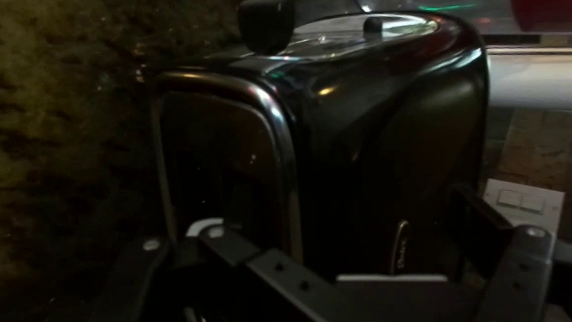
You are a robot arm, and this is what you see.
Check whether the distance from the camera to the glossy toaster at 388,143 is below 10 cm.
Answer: No
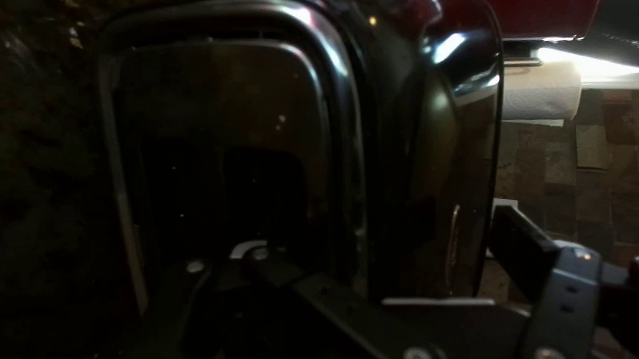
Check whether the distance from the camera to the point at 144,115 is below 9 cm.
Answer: No
